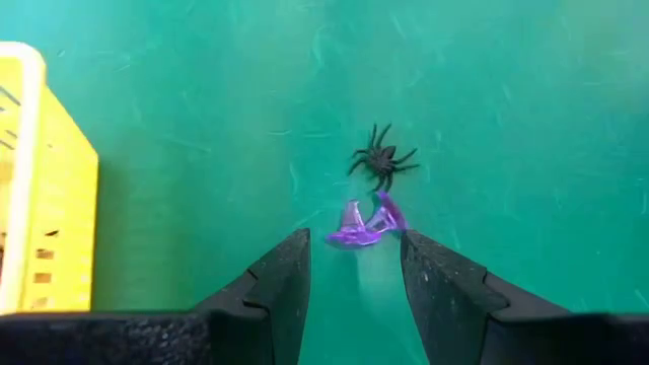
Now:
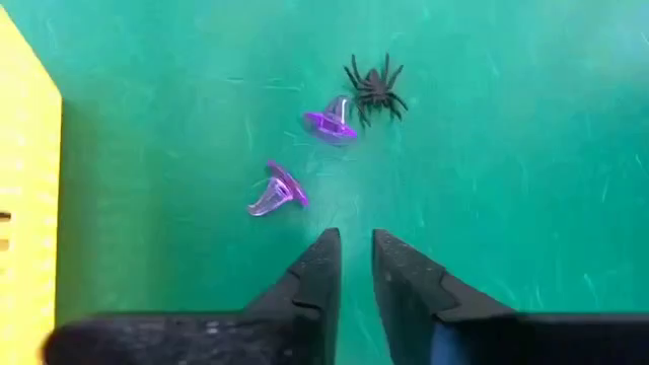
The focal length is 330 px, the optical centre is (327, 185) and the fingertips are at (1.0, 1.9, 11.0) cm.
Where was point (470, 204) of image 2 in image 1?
[506, 230]
